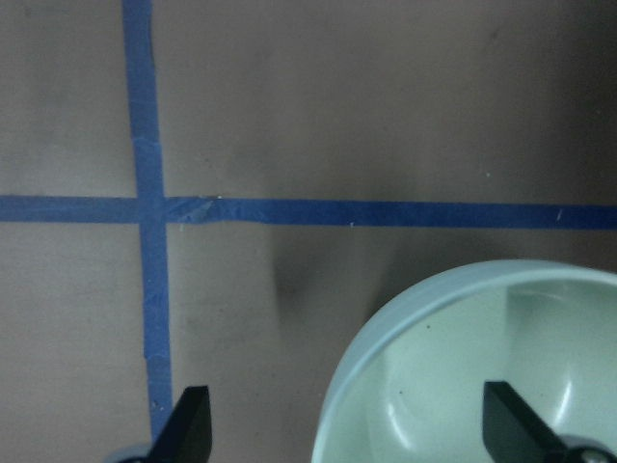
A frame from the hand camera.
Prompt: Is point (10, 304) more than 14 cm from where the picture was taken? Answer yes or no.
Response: Yes

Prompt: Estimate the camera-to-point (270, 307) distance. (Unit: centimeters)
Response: 18 cm

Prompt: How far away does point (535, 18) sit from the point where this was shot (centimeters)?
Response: 16 cm

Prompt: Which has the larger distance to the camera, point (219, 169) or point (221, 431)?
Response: Point (221, 431)

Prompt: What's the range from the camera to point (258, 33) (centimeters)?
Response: 15 cm

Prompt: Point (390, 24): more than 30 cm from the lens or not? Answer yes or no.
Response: No

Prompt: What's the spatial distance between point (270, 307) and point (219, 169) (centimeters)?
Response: 6 cm

